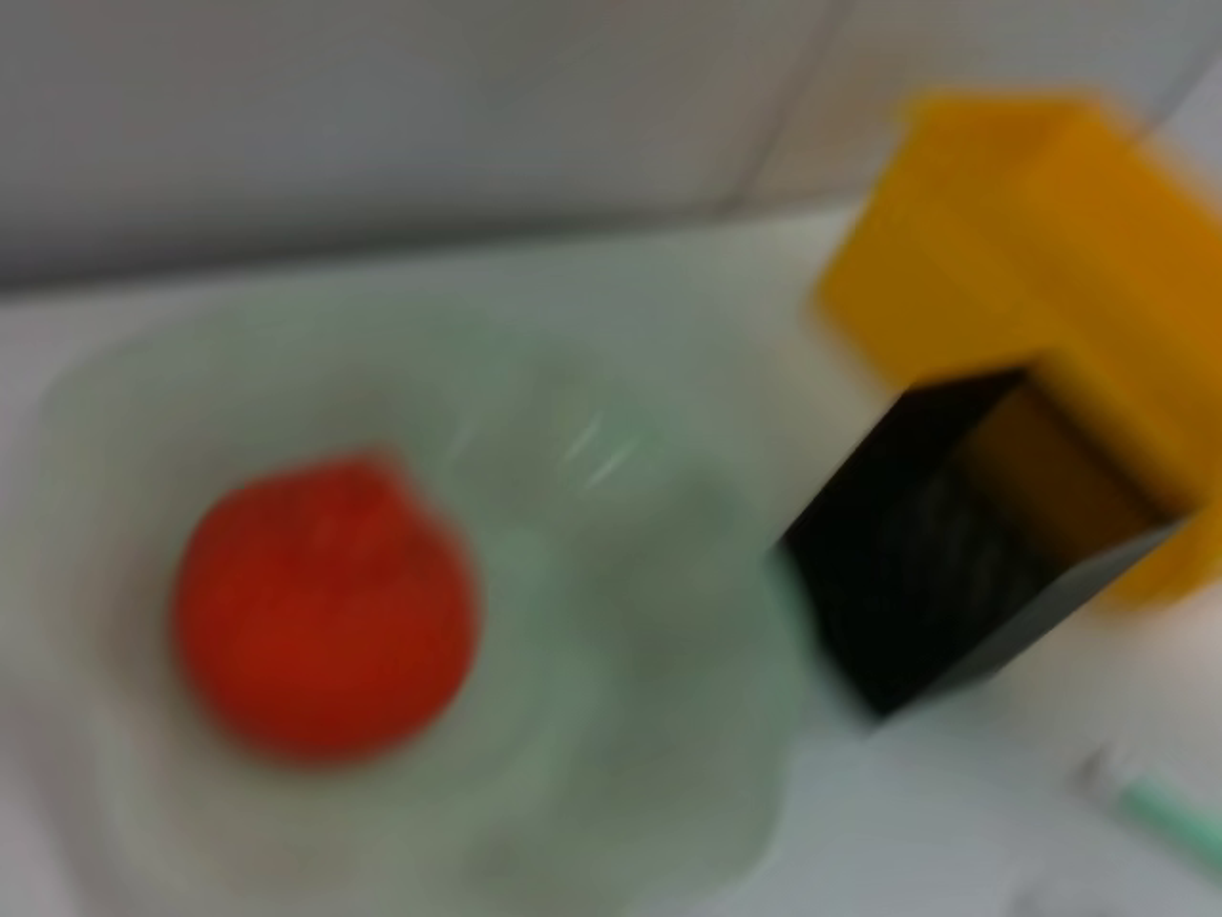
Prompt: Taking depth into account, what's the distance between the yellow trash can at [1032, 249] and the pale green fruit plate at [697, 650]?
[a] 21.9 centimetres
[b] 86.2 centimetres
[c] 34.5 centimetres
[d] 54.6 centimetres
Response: a

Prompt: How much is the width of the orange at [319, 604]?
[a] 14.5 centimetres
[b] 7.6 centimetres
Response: b

